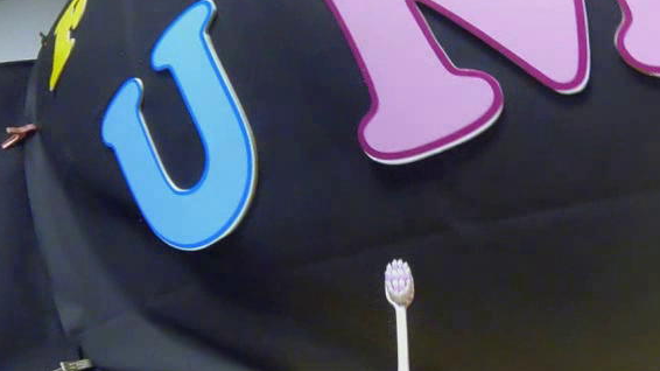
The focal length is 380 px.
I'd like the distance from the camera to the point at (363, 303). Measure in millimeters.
about 394 millimeters
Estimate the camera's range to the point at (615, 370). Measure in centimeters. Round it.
about 25 centimeters
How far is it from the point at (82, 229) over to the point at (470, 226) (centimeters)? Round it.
about 79 centimeters
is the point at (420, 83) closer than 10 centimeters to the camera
no
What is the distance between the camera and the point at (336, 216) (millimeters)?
about 369 millimeters
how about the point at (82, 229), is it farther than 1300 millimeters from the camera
no
